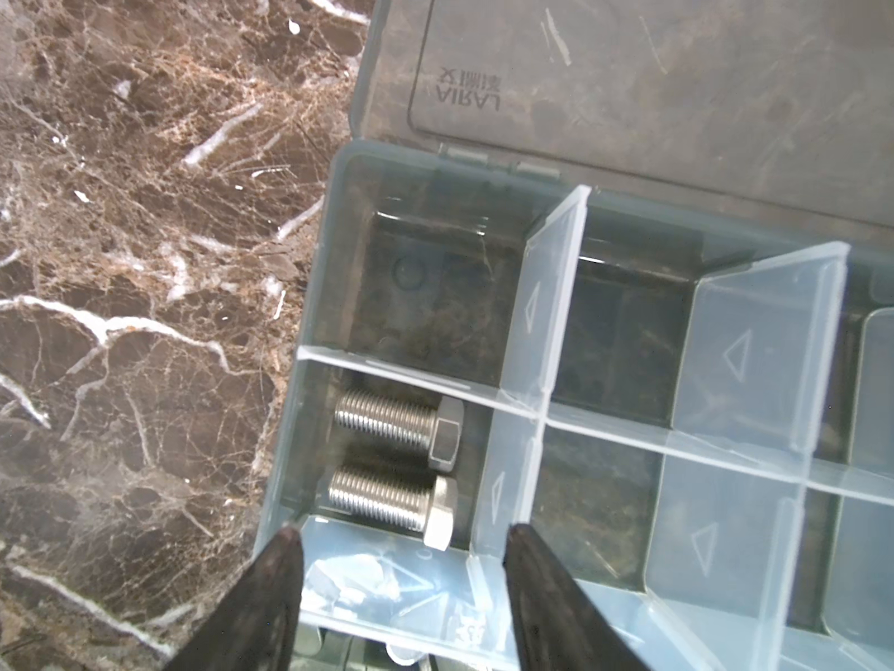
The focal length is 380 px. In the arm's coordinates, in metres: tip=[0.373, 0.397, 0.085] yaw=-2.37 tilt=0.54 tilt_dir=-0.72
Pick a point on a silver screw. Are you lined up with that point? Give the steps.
Silver screw: at (418, 509)
Where the gripper would land: (412, 479)
Offset right in the image ~ 0.003 m
Offset up in the image ~ -0.008 m
Image right, in the arm's axes = (cos(yaw), sin(yaw)) = (cos(-2.37), sin(-2.37)) = (-0.717, -0.697)
Image up, in the arm's axes = (-sin(yaw), cos(yaw)) = (0.697, -0.717)
Move = offset right * image right + offset up * image up = 0.003 * (-0.717, -0.697) + (-0.008) * (0.697, -0.717) = (-0.008, 0.004) m
New position = tip + move = (0.373, 0.397) + (-0.008, 0.004) = (0.365, 0.401) m
Distance to move = sqrt((-0.008)**2 + 0.004**2) = 0.009 m
Lined up (within 0.02 m)? 0.009 < 0.02, so yes
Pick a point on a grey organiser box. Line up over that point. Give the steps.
Grey organiser box: at (679, 327)
Where the gripper would land: (412, 479)
Offset right in the image ~ 0.112 m
Offset up in the image ~ 0.058 m
Image right, in the arm's axes = (cos(yaw), sin(yaw)) = (cos(-2.37), sin(-2.37)) = (-0.717, -0.697)
Image up, in the arm's axes = (-sin(yaw), cos(yaw)) = (0.697, -0.717)
Move = offset right * image right + offset up * image up = 0.112 * (-0.717, -0.697) + 0.058 * (0.697, -0.717) = (-0.040, -0.120) m
New position = tip + move = (0.373, 0.397) + (-0.040, -0.120) = (0.333, 0.277) m
Distance to move = sqrt((-0.040)**2 + (-0.120)**2) = 0.126 m
Already lined up (within 0.02 m)? 0.126 >= 0.02, so no
